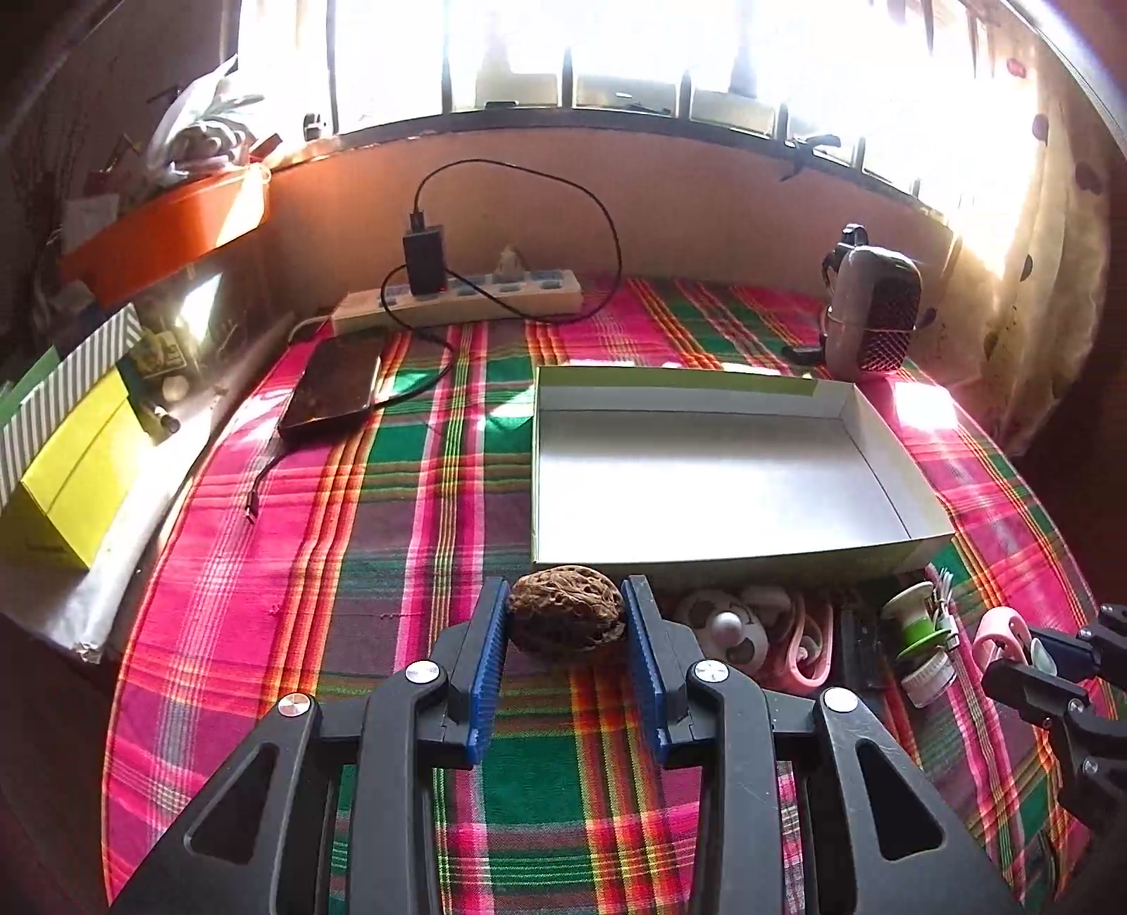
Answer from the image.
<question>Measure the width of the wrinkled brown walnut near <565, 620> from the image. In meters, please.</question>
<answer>About 0.029 meters.</answer>
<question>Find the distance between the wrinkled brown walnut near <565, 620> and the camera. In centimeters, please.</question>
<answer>Depth: 10.2 centimeters.</answer>
